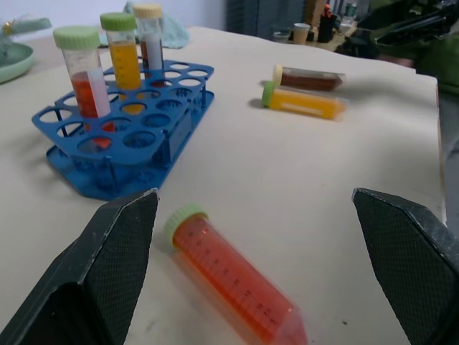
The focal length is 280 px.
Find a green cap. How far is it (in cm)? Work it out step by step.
Location: (69, 37)
Opposite edges: (54, 38), (98, 38)
Size in pixels = 98 − 54 = 44 px
Physical size ≈ 3.4 cm
Depth = focal length × physical size / size in pixels = 280 × 3.4 / 44 = 21.6 cm
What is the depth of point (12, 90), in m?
0.42
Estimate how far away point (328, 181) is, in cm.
27.4
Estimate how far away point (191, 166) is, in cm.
28.5
